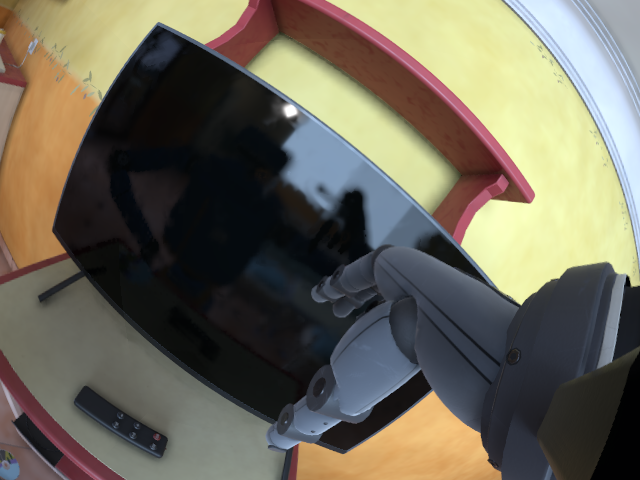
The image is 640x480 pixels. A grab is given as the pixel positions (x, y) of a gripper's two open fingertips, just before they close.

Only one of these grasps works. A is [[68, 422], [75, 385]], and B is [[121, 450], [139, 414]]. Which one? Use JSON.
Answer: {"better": "B", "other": "slips"}

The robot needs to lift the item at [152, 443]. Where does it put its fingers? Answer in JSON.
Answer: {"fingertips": [[112, 440], [127, 410]]}

